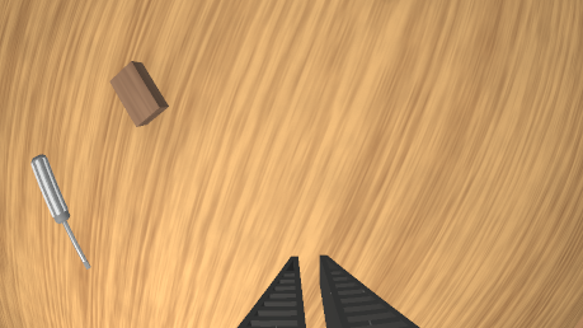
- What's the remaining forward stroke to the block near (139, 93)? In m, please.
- About 0.131 m
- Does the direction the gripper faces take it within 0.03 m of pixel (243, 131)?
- No
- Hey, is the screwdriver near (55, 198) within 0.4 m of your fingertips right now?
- Yes
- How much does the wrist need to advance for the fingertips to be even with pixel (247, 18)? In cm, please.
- About 14.4 cm
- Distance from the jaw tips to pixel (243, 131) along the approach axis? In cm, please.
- About 14.8 cm
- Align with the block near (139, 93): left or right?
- Left
